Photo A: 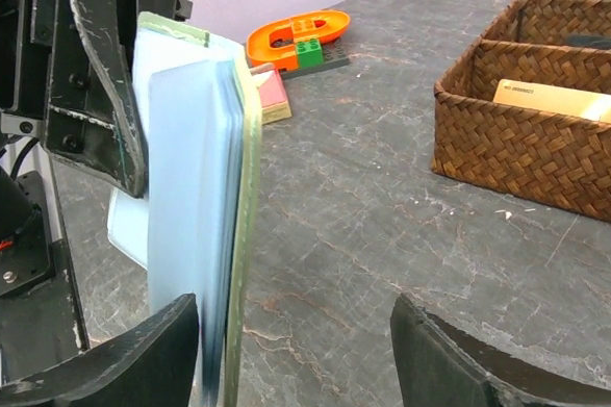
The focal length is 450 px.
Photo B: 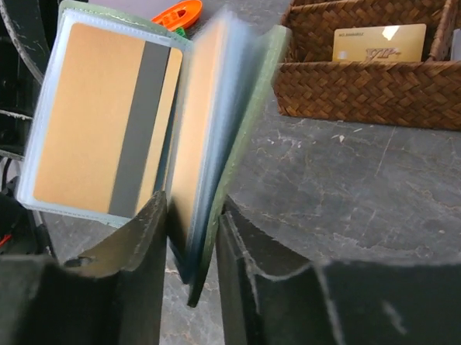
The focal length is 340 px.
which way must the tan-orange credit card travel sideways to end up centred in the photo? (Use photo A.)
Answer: Left
